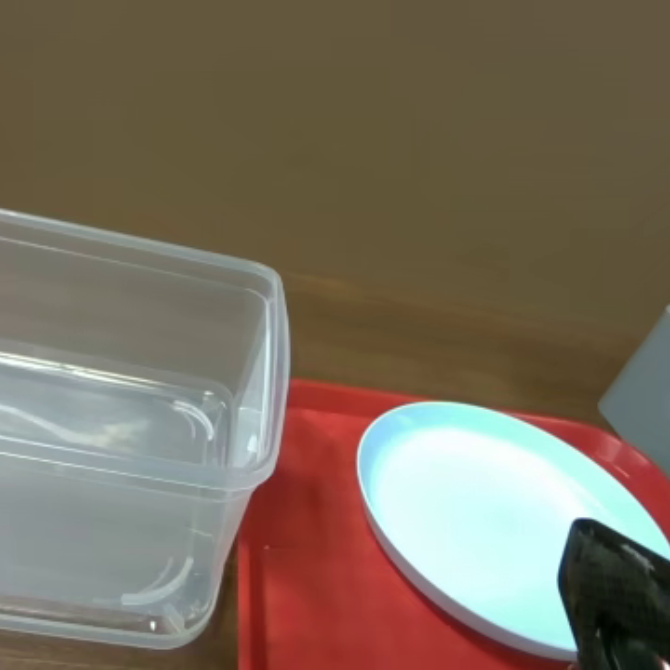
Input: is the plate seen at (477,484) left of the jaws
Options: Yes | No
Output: No
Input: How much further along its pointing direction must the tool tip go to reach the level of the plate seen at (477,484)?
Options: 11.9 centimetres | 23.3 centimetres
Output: 23.3 centimetres
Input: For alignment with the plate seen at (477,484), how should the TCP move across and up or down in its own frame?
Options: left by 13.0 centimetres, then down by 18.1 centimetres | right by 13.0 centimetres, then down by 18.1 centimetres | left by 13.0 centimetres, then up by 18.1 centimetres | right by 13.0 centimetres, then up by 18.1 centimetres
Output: right by 13.0 centimetres, then down by 18.1 centimetres
